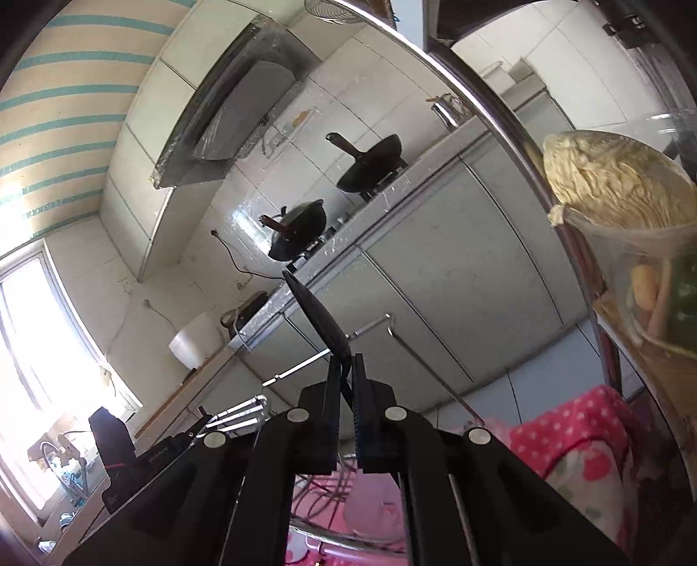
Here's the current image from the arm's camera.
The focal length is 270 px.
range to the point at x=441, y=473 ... 52 mm
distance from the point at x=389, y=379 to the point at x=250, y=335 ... 580 mm
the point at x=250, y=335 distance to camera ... 1046 mm
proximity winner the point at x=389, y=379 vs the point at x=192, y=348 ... The point at x=389, y=379
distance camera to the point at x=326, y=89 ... 1031 mm
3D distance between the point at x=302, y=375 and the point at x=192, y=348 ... 605 mm
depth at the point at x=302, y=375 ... 1066 mm
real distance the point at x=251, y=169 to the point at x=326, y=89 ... 605 mm
